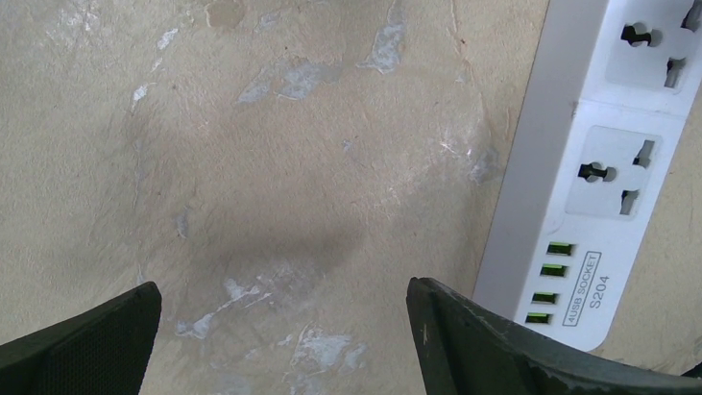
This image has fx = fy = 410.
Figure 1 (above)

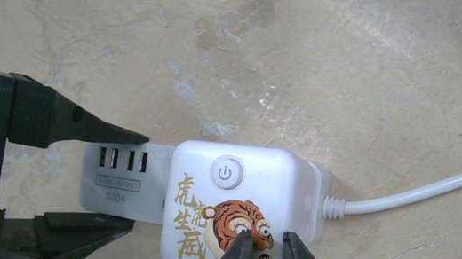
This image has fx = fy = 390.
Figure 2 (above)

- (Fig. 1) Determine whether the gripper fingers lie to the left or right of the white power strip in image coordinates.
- Left
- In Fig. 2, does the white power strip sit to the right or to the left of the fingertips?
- Left
